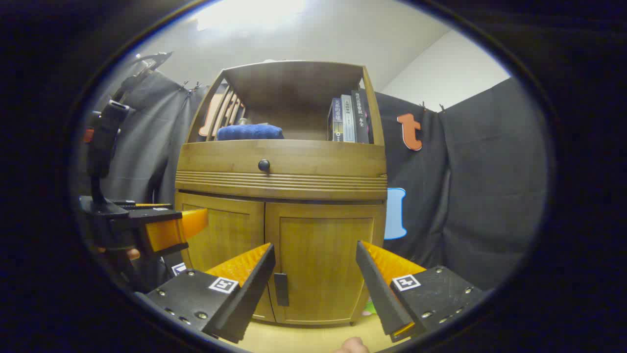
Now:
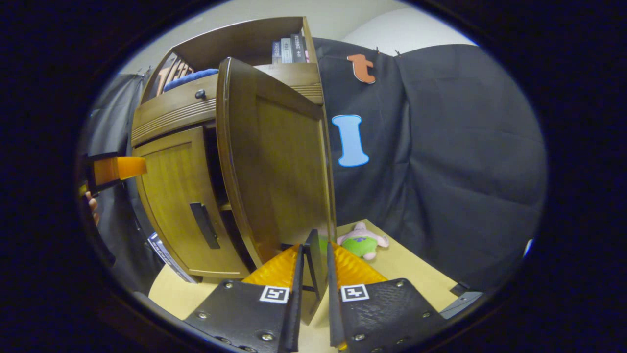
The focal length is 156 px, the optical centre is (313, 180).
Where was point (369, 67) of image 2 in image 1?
[417, 130]
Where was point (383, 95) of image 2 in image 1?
[427, 163]
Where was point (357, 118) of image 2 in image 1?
[402, 192]
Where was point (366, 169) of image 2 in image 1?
[403, 240]
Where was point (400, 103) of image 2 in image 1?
[443, 171]
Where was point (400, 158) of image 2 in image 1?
[435, 228]
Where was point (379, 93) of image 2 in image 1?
[424, 161]
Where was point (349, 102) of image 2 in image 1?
[397, 172]
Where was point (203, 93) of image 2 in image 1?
[267, 164]
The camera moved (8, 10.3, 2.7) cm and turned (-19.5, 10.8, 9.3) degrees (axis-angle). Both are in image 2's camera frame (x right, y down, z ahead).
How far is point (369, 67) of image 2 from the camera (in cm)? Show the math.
Match in image 1: (417, 130)
Lens distortion: too large to triangulate
Depth by eye: about 71.5 cm
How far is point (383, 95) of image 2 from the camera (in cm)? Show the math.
Match in image 1: (427, 163)
Lens distortion: too large to triangulate
Depth by eye: about 77.0 cm
